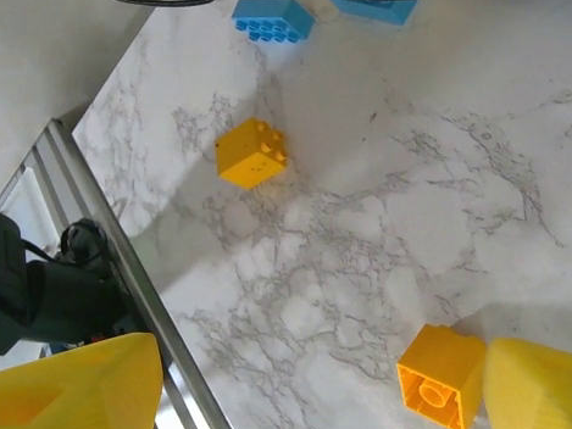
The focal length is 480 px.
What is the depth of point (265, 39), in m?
0.404
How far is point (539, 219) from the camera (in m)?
0.236
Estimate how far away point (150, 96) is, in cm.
49.6
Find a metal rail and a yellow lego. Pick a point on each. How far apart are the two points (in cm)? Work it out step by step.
Metal rail: pixel (146, 291), depth: about 39.5 cm
Yellow lego: pixel (442, 377), depth: about 20.9 cm
Offset across the image: about 19.6 cm
Depth offset = 39.5 - 20.9 = 18.6 cm
Total distance = sqrt(offset across the image^2 + depth offset^2) = sqrt(19.6^2 + 18.6^2) = 27.0 cm
